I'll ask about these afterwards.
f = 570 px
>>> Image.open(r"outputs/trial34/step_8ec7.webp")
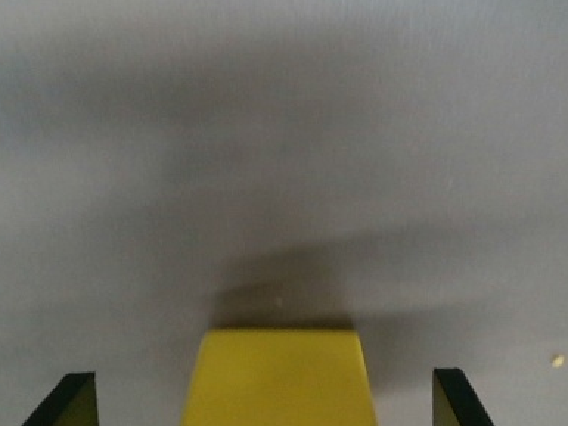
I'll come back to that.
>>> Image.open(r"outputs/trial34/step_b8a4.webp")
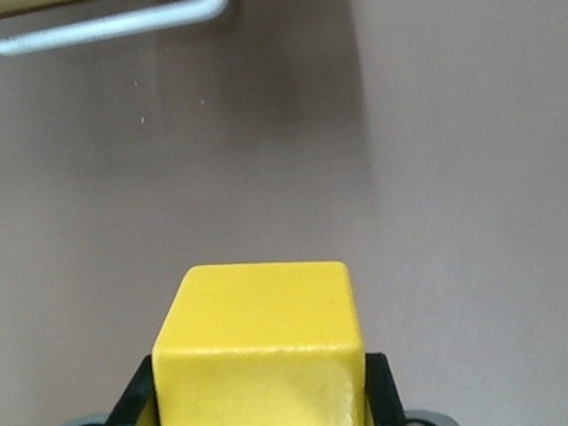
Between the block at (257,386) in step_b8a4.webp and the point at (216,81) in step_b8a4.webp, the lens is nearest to the block at (257,386) in step_b8a4.webp.
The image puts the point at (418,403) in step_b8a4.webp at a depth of 0.458 meters.
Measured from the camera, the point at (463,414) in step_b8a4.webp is 0.452 meters away.
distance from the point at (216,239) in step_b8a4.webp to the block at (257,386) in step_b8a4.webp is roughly 0.350 meters
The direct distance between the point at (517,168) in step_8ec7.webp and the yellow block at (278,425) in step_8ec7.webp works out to 0.097 meters.
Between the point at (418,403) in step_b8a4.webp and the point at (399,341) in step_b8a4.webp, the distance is 0.051 meters.
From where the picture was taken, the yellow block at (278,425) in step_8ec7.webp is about 0.146 meters away.
